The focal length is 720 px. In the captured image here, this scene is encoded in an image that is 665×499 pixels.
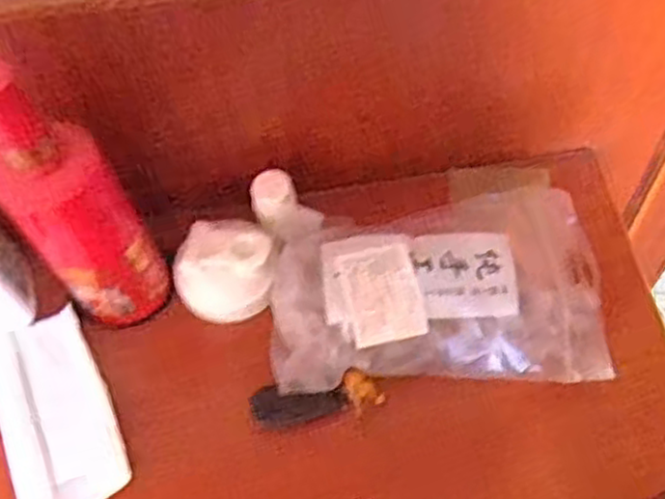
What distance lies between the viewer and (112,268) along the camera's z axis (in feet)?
1.96

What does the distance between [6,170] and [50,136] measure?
3.8cm

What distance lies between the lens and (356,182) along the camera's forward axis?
71.1cm

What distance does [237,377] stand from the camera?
66.8 cm

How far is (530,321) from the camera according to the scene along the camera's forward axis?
604mm

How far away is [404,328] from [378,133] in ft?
0.67

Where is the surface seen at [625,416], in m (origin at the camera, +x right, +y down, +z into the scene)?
(0.251, 0.142, 0.575)

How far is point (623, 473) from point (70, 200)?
487 mm

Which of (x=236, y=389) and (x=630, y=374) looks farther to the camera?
(x=236, y=389)

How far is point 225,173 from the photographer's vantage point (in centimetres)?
67.7

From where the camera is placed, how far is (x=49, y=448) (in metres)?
0.58

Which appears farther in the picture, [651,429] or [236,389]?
[236,389]

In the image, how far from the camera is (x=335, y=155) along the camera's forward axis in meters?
0.69

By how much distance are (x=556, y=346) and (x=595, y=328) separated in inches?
1.54

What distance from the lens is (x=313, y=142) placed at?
26.68 inches

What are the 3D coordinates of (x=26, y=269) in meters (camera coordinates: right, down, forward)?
(-0.262, 0.023, 0.666)

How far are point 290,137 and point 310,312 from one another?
176 millimetres

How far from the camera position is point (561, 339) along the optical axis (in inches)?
23.53

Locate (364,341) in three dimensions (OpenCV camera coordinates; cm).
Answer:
(2.7, 7.5, 56.9)

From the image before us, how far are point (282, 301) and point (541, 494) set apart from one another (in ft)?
0.95
